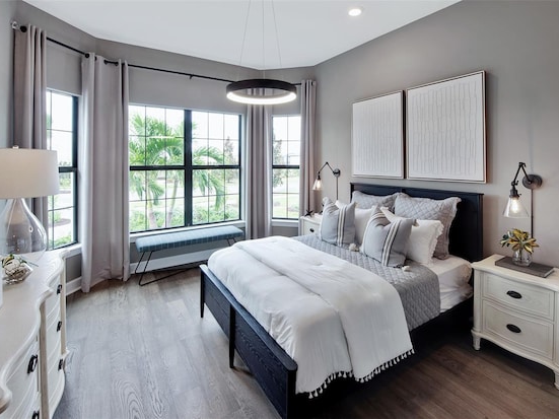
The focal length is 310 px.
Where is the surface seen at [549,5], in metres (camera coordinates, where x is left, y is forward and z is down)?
(-2.03, 2.32, -1.53)

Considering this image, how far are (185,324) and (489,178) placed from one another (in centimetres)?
307

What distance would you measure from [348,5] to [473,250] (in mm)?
2573

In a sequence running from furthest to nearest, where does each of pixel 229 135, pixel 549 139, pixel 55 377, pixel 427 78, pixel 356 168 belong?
pixel 229 135 → pixel 356 168 → pixel 427 78 → pixel 549 139 → pixel 55 377

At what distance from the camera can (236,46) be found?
3.95m

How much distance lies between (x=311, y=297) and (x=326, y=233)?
142 cm

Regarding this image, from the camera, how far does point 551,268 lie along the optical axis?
7.44 feet

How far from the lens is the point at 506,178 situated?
263 cm

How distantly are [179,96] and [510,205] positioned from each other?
4.00m

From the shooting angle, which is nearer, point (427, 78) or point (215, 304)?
point (215, 304)

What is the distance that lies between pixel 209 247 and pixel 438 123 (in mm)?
3493

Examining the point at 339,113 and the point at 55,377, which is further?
the point at 339,113

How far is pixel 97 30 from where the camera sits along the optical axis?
11.6 ft

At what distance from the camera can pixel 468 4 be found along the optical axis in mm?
2798

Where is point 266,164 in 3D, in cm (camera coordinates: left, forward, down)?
(21, 488, -70)

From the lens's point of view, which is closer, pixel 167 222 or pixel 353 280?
pixel 353 280

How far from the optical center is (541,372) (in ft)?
7.21

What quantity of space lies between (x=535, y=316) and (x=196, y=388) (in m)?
2.37

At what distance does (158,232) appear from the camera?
4.38 metres

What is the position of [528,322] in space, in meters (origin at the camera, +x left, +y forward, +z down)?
(-1.75, 2.17, 0.79)

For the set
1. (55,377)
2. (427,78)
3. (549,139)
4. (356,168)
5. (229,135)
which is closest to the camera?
(55,377)

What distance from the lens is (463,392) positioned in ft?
6.64

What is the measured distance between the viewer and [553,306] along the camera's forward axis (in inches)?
80.7
